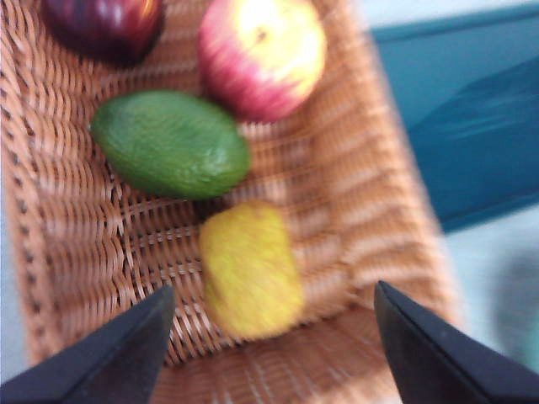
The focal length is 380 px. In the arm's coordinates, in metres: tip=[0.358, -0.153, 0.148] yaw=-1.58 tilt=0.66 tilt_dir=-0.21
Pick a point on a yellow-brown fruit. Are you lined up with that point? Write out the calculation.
Yellow-brown fruit: pixel (250, 269)
Spot straight below the gripper: (257, 301)
Gap right in the picture ≈ -0.004 m
Gap up in the picture ≈ 0.015 m
Picture right, in the arm's axes = (cos(yaw), sin(yaw)) = (cos(-1.58), sin(-1.58)) = (-0.009, -1.000)
Picture up, in the arm's axes = (-sin(yaw), cos(yaw)) = (1.000, -0.009)
Move = gap right * picture right + gap up * picture up = -0.004 * (-0.009, -1.000) + 0.015 * (1.000, -0.009) = (0.015, 0.004) m
Target = tip + move = (0.358, -0.153) + (0.015, 0.004) = (0.373, -0.149) m
Distance to move = sqrt(0.015^2 + 0.004^2) = 0.016 m
Lined up (within 0.02 m)? 0.016 < 0.02, so yes
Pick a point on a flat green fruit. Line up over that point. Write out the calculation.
Flat green fruit: pixel (169, 143)
Spot straight below the gripper: (257, 301)
Gap right in the picture ≈ -0.046 m
Gap up in the picture ≈ 0.076 m
Picture right, in the arm's axes = (cos(yaw), sin(yaw)) = (cos(-1.58), sin(-1.58)) = (-0.009, -1.000)
Picture up, in the arm's axes = (-sin(yaw), cos(yaw)) = (1.000, -0.009)
Move = gap right * picture right + gap up * picture up = -0.046 * (-0.009, -1.000) + 0.076 * (1.000, -0.009) = (0.076, 0.045) m
Target = tip + move = (0.358, -0.153) + (0.076, 0.045) = (0.434, -0.108) m
Distance to move = sqrt(0.076^2 + 0.045^2) = 0.088 m
Lined up before moving (within 0.02 m)? 0.088 >= 0.02, so no
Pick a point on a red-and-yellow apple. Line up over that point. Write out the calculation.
Red-and-yellow apple: pixel (262, 51)
Spot straight below the gripper: (257, 301)
Gap right in the picture ≈ -0.002 m
Gap up in the picture ≈ 0.120 m
Picture right, in the arm's axes = (cos(yaw), sin(yaw)) = (cos(-1.58), sin(-1.58)) = (-0.009, -1.000)
Picture up, in the arm's axes = (-sin(yaw), cos(yaw)) = (1.000, -0.009)
Move = gap right * picture right + gap up * picture up = -0.002 * (-0.009, -1.000) + 0.120 * (1.000, -0.009) = (0.120, 0.001) m
Target = tip + move = (0.358, -0.153) + (0.120, 0.001) = (0.478, -0.152) m
Distance to move = sqrt(0.120^2 + 0.001^2) = 0.120 m
Lined up before moving (within 0.02 m)? 0.120 >= 0.02, so no
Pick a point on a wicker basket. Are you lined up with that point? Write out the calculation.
Wicker basket: pixel (338, 194)
Spot straight below the gripper: (257, 301)
Gap right in the picture ≈ 0.053 m
Gap up in the picture ≈ 0.066 m
Picture right, in the arm's axes = (cos(yaw), sin(yaw)) = (cos(-1.58), sin(-1.58)) = (-0.009, -1.000)
Picture up, in the arm's axes = (-sin(yaw), cos(yaw)) = (1.000, -0.009)
Move = gap right * picture right + gap up * picture up = 0.053 * (-0.009, -1.000) + 0.066 * (1.000, -0.009) = (0.066, -0.054) m
Target = tip + move = (0.358, -0.153) + (0.066, -0.054) = (0.424, -0.207) m
Distance to move = sqrt(0.066^2 + (-0.054)^2) = 0.085 m
Lined up (within 0.02 m)? 0.085 >= 0.02, so no
